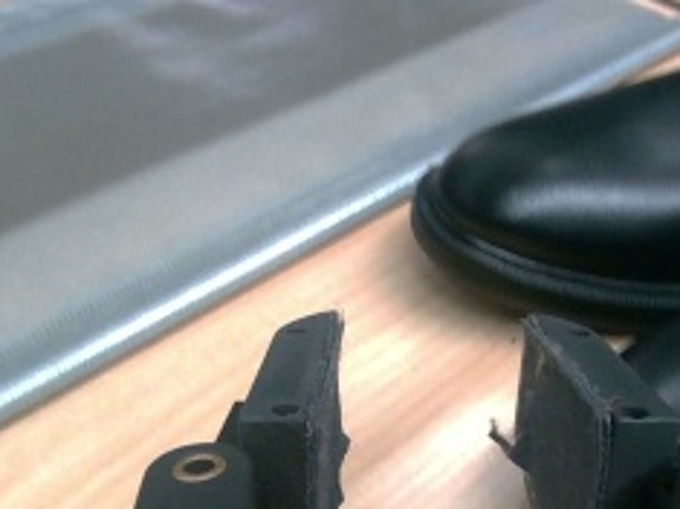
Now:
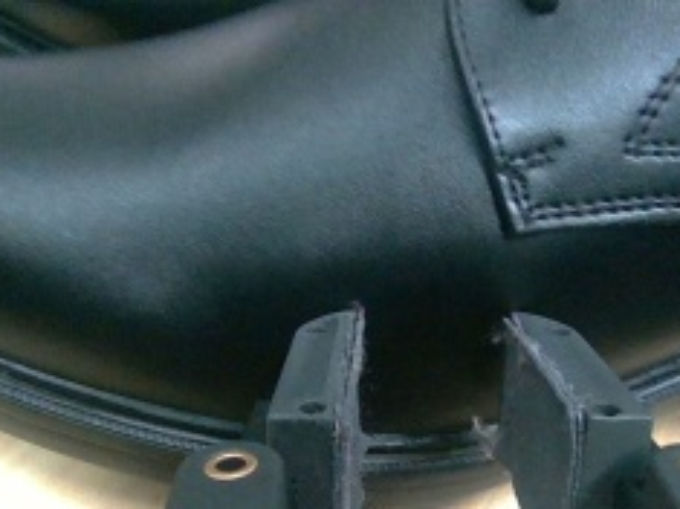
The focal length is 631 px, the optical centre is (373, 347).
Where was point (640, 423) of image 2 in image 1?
on the gripper
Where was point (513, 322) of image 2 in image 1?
on the gripper
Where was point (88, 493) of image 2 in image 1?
hidden
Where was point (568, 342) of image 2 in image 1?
on the gripper
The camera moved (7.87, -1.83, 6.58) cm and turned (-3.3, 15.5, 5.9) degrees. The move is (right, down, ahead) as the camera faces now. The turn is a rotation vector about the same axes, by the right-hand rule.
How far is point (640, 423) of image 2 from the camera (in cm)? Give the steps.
Same point in image 1: it moves with the camera, so can't triangulate
Estimated depth ≈ 7.3 cm
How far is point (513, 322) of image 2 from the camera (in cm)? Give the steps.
Same point in image 1: it moves with the camera, so can't triangulate
Estimated depth ≈ 10.2 cm
